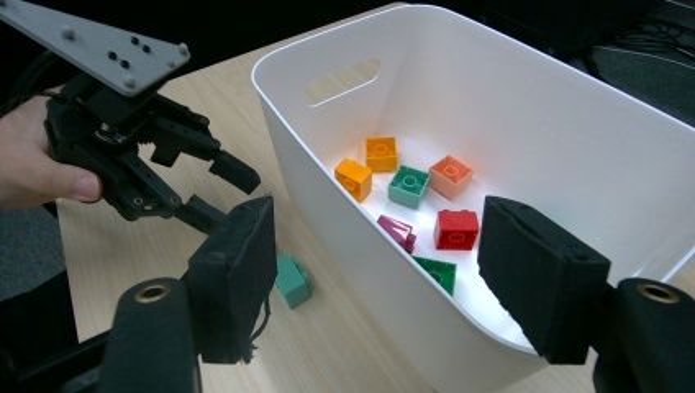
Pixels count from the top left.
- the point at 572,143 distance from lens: 0.26 meters.
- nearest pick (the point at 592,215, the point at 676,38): The point at 592,215.
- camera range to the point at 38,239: 1.10 meters.
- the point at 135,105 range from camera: 0.21 meters.
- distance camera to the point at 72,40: 0.18 meters.
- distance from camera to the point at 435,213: 0.34 meters.
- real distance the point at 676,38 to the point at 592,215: 2.03 meters.
